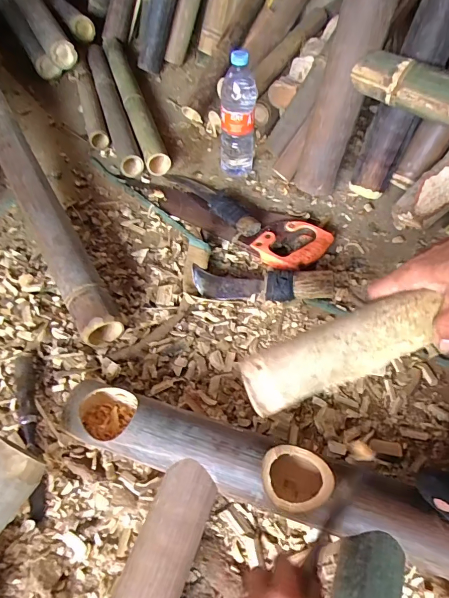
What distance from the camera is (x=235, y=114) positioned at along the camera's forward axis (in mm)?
728

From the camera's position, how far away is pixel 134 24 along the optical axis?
1.224 m

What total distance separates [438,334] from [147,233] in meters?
0.551

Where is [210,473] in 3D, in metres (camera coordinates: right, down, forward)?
(-0.016, 0.200, 0.444)

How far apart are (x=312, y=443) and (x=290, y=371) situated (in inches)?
7.03

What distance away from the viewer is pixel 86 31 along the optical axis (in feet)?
3.765

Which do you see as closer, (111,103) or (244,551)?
(244,551)

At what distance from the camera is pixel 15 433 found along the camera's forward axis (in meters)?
0.544

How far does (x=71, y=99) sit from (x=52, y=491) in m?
1.005

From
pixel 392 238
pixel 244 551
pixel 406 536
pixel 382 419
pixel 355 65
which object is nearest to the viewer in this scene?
pixel 406 536

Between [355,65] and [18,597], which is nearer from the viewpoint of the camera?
[18,597]

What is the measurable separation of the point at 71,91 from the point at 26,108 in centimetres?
13.2

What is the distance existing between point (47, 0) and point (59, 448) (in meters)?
1.338

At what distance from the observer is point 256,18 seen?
998 mm

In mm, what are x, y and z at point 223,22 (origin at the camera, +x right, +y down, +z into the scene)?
(-4, -773, 1085)

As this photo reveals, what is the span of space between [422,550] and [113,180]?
83.1 cm

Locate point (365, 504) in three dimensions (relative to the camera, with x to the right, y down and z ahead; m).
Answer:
(0.149, 0.219, 0.412)

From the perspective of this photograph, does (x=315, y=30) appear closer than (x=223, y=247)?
No

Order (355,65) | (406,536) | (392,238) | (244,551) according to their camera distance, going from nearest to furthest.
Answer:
(406,536)
(244,551)
(355,65)
(392,238)

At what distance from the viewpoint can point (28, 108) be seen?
3.505 feet

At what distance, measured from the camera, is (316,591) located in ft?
1.136

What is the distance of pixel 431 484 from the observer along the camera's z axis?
0.410 m

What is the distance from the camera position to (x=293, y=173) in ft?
2.578
